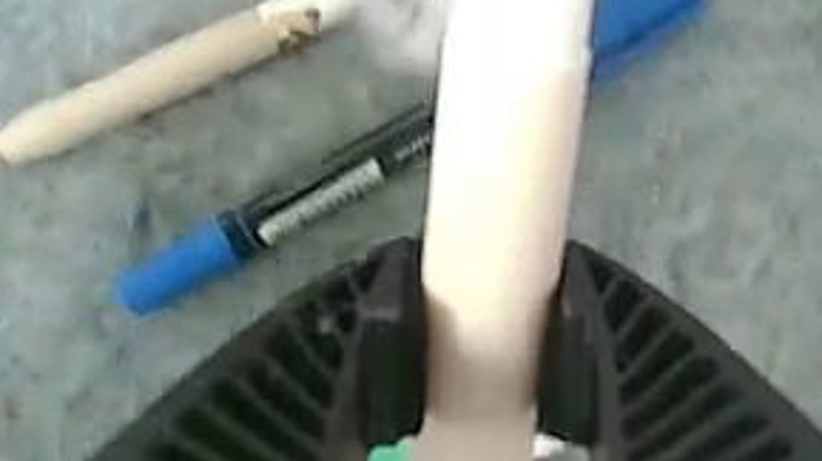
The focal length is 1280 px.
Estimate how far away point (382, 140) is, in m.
0.282
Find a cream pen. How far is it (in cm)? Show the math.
Location: (493, 106)
Edges: (421, 271), (554, 285)
Size in pixels = √((554 − 421)² + (285 − 271)²) = 134 px
Real size ≈ 1.4 cm
Depth = focal length × real size ÷ size in pixels = 1280 × 1.4 ÷ 134 = 13.4 cm
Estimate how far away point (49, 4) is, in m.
0.301
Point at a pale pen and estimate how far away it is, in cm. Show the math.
Location: (507, 35)
Edges: (424, 301), (545, 313)
Size in pixels = √((545 − 424)² + (313 − 301)²) = 122 px
Real size ≈ 1.2 cm
Depth = focal length × real size ÷ size in pixels = 1280 × 1.2 ÷ 122 = 12.6 cm
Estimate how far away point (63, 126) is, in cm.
28.6
